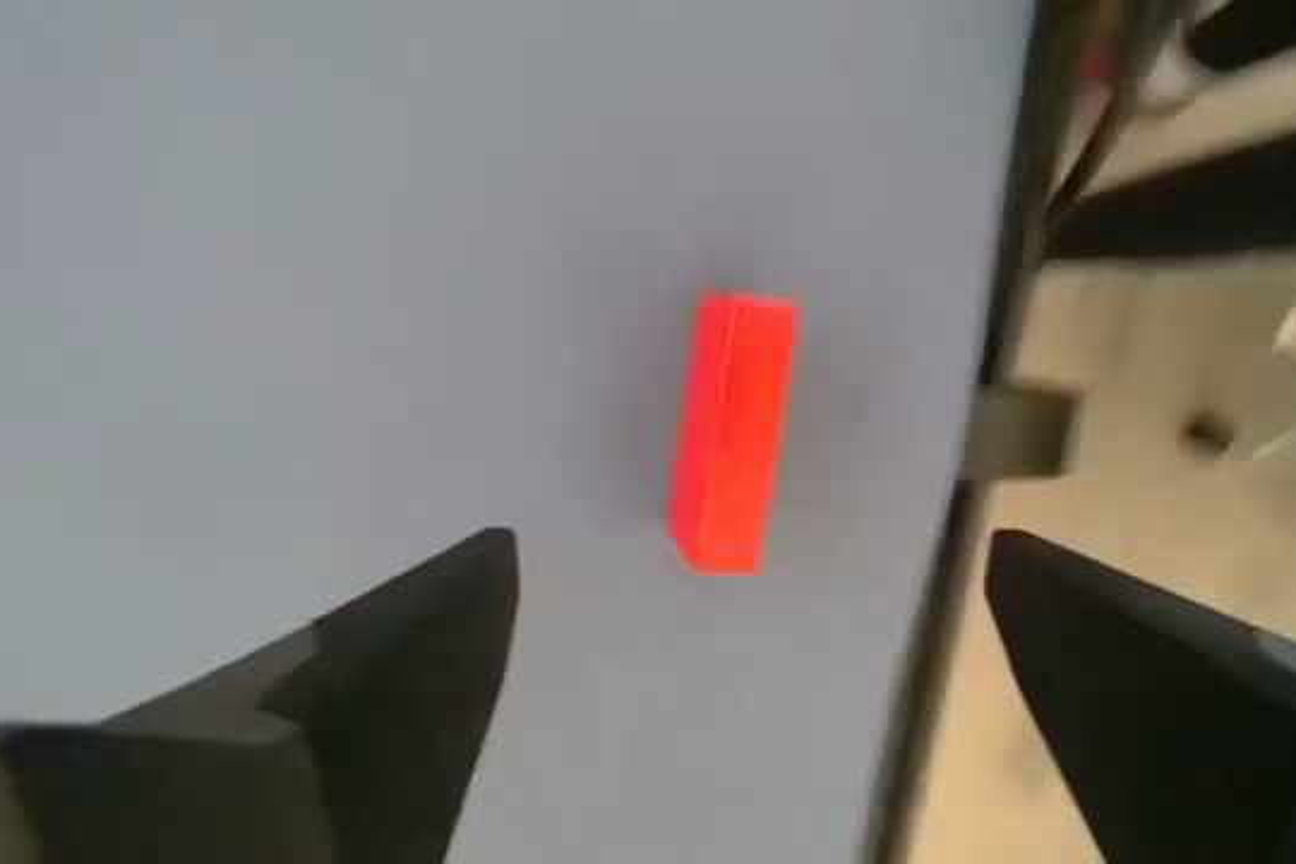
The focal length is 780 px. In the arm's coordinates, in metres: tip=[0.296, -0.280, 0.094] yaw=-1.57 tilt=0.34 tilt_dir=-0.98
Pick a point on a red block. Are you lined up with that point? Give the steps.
Red block: at (733, 433)
Going straight down, the gripper lands at: (623, 459)
Offset right in the picture: about 0.020 m
Offset up in the picture: about 0.009 m
Picture right, in the arm's axes = (cos(yaw), sin(yaw)) = (cos(-1.57), sin(-1.57)) = (0.001, -1.000)
Picture up, in the arm's axes = (-sin(yaw), cos(yaw)) = (1.000, 0.001)
Move = offset right * picture right + offset up * picture up = 0.020 * (0.001, -1.000) + 0.009 * (1.000, 0.001) = (0.009, -0.020) m
Target = tip + move = (0.296, -0.280) + (0.009, -0.020) = (0.305, -0.300) m
Length of the move = sqrt(0.009^2 + (-0.020)^2) = 0.022 m
Lined up (within 0.02 m)? 0.022 >= 0.02, so no
